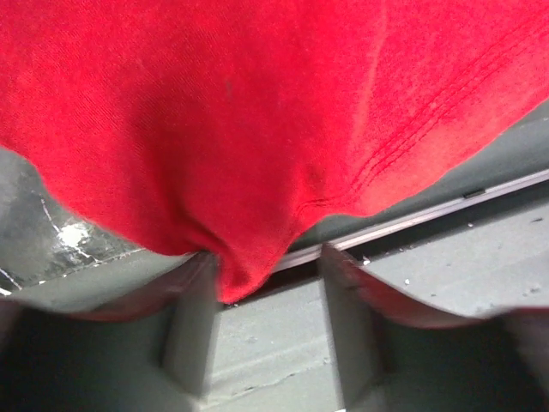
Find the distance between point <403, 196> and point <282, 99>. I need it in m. 0.065 metres.
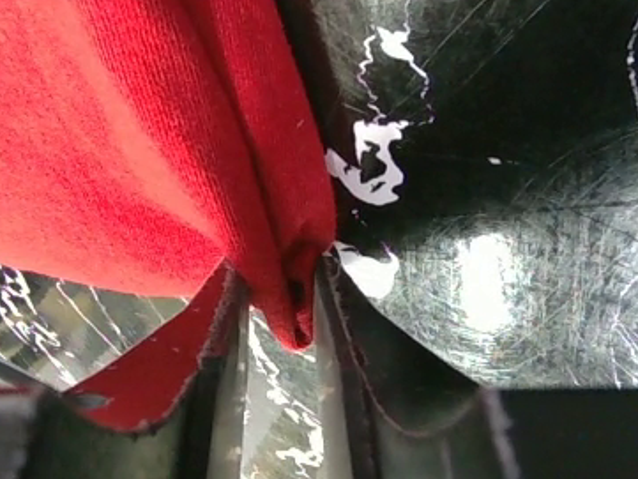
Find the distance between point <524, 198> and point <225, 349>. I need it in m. 0.052 metres.
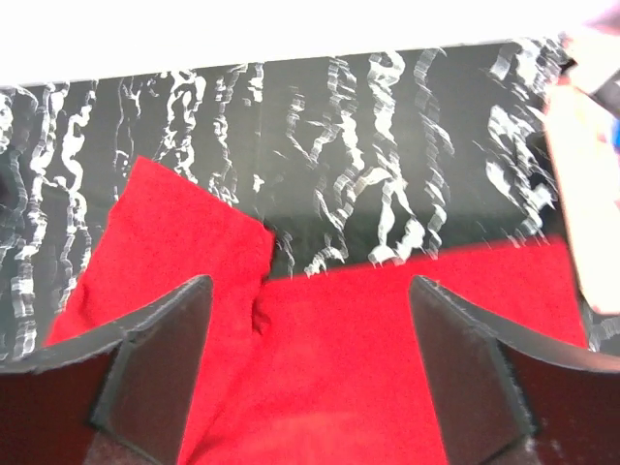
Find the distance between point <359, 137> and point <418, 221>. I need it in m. 0.099 metres.
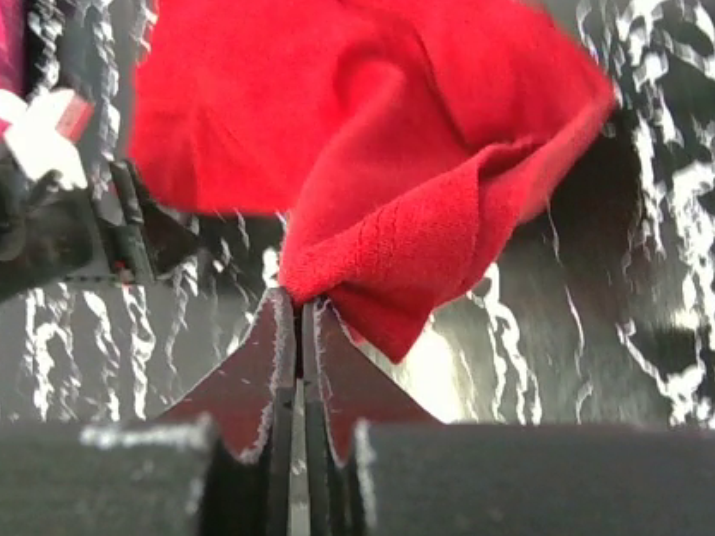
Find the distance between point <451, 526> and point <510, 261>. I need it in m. 0.453 metres.
